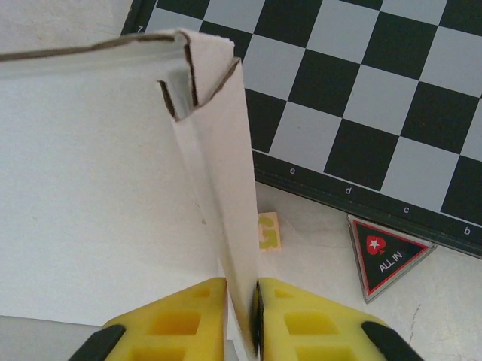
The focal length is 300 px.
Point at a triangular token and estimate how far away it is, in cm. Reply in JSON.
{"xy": [388, 256], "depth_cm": 22.6}
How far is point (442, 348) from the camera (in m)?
0.225
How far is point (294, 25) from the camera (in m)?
0.210
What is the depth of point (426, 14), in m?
0.199
